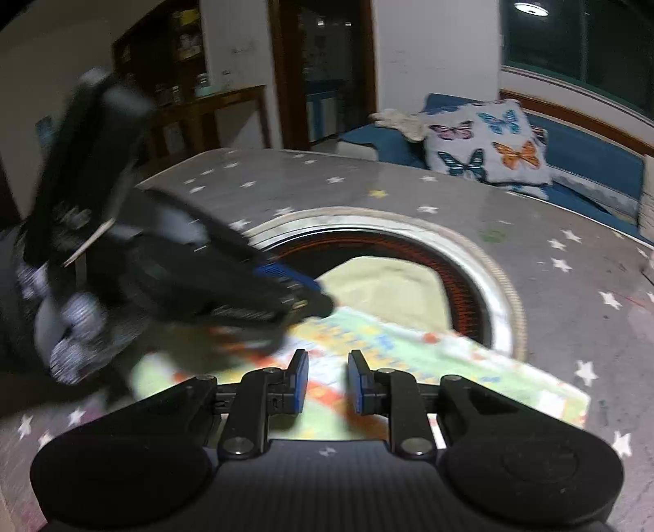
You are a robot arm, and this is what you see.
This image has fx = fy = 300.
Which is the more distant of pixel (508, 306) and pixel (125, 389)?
I think pixel (508, 306).
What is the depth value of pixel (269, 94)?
Pixel (269, 94) sits about 83.1in away.
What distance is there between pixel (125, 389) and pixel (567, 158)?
Straight line: 74.2in.
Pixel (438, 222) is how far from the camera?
I'd say 13.1in.
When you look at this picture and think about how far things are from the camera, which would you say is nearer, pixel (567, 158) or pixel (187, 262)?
Pixel (187, 262) is closest.
